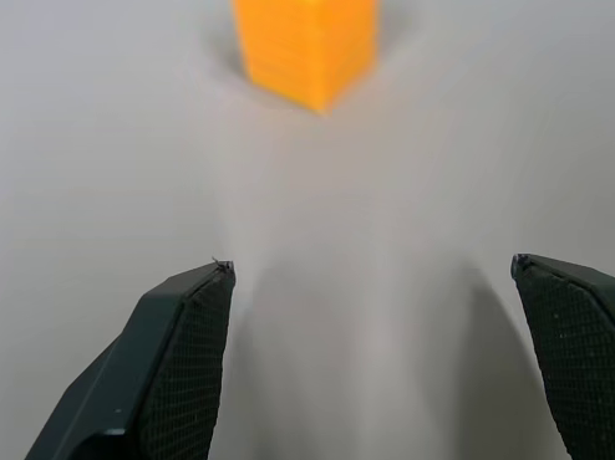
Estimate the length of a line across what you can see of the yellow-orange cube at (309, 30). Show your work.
Physical size ~ 3.9 cm
Edge pixels: (238, 30), (377, 30)
Apparent size = 377 - 238 = 139 px
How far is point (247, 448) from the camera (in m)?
0.092
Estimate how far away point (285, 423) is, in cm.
9.5
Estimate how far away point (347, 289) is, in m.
0.110
